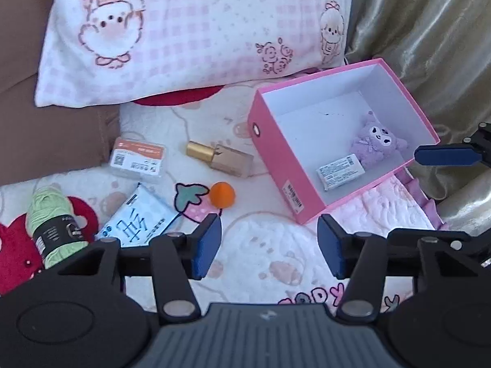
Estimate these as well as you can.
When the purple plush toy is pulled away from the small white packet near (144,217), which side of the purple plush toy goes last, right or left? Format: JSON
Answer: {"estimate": "left"}
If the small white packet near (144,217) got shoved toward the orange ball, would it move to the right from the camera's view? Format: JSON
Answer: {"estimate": "yes"}
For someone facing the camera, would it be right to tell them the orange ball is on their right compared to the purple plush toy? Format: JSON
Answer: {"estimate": "yes"}
